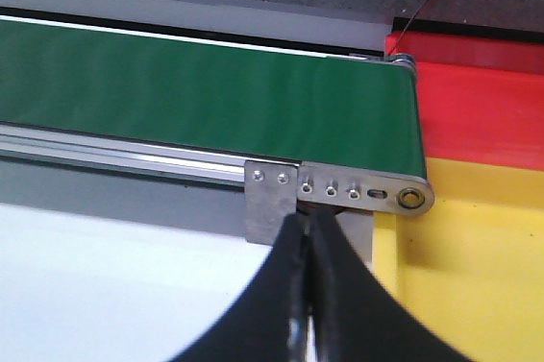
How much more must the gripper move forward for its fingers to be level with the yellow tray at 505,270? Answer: 16.0 cm
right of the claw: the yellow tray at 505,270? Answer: yep
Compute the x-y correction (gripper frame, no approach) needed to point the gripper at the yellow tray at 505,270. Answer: right 12.6 cm; down 12.9 cm
